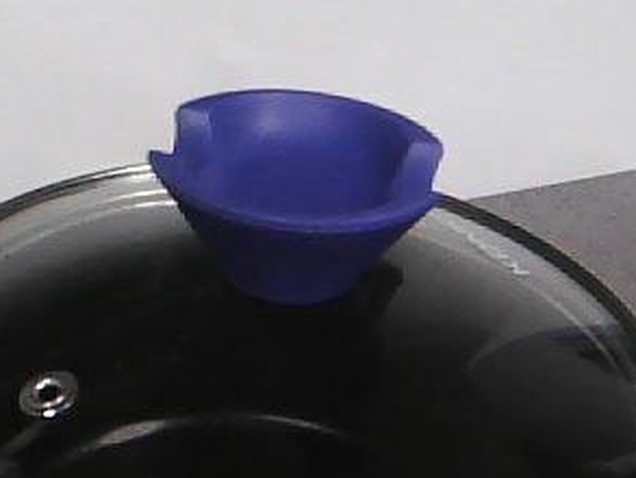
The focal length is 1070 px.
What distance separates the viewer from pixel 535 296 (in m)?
0.263

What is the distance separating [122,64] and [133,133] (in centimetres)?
3.5

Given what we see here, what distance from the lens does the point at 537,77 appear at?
60.0 centimetres

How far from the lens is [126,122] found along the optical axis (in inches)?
19.20

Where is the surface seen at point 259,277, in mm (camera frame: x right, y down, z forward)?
(-11, 7, 204)

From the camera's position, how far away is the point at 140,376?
0.212 metres

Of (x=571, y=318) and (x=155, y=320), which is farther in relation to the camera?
(x=571, y=318)

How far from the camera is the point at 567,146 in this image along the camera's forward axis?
2.102ft

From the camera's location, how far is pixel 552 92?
0.611 metres

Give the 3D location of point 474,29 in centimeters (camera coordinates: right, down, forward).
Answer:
(8.2, -11.0, 55.9)

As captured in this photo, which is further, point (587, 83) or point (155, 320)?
point (587, 83)

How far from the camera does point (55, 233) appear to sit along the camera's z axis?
0.256 metres

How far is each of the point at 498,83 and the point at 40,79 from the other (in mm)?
254

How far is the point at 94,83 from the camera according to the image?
0.470 metres

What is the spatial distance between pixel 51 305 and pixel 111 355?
0.024 m

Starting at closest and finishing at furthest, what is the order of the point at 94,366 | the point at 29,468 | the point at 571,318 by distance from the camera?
1. the point at 29,468
2. the point at 94,366
3. the point at 571,318

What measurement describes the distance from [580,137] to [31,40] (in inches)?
13.34

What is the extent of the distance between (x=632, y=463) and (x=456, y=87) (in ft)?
1.267

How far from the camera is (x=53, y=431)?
19.7cm

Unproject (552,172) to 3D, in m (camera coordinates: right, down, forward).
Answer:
(0.142, -0.040, 0.646)

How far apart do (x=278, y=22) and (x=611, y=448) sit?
33.0 cm

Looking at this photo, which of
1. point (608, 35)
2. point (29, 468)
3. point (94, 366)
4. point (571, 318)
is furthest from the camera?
point (608, 35)
